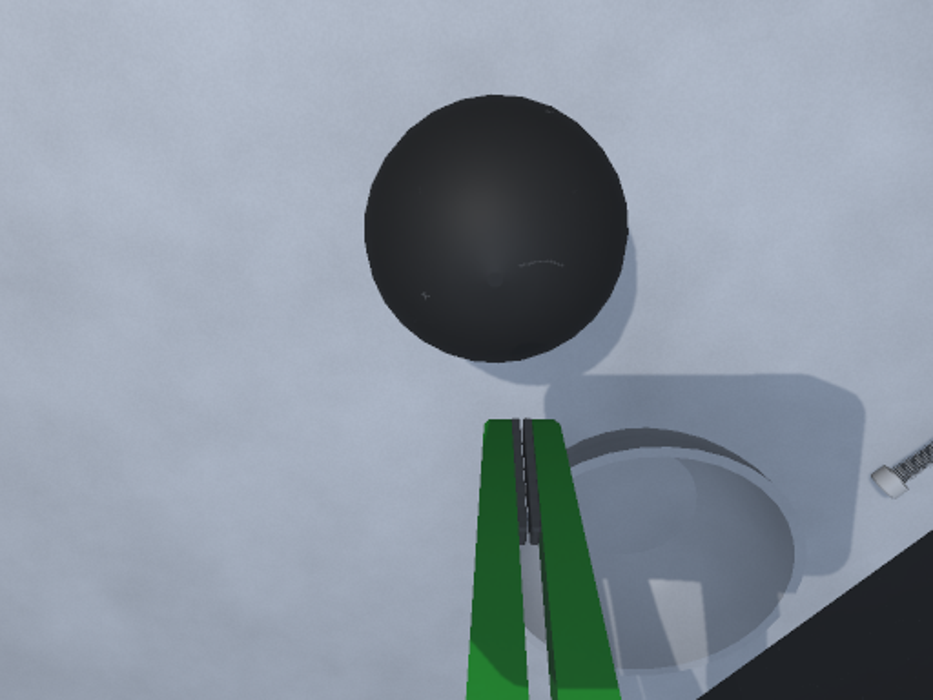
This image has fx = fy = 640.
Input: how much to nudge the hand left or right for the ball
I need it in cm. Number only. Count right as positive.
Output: -0.5
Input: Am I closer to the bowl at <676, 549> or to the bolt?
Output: bowl
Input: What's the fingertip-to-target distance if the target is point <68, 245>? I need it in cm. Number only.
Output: 13.7
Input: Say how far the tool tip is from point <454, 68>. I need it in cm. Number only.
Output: 8.7
